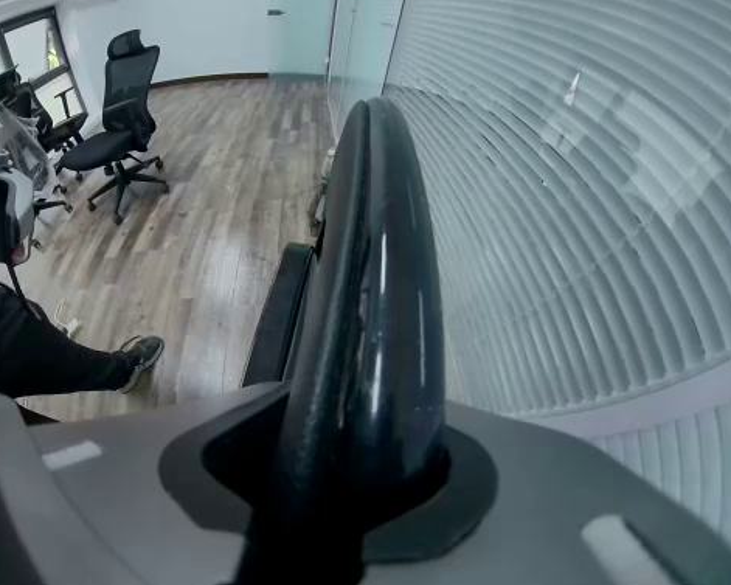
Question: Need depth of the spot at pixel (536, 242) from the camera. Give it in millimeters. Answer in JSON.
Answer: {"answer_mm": 310}

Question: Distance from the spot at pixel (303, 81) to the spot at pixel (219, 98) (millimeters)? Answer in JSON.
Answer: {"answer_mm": 1509}

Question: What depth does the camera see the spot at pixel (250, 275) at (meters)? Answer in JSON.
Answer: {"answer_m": 1.110}

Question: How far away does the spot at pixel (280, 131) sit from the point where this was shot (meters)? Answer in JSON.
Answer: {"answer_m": 1.924}

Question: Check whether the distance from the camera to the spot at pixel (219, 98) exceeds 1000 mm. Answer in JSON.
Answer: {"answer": true}

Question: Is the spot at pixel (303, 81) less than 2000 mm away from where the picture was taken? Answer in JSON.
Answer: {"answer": false}

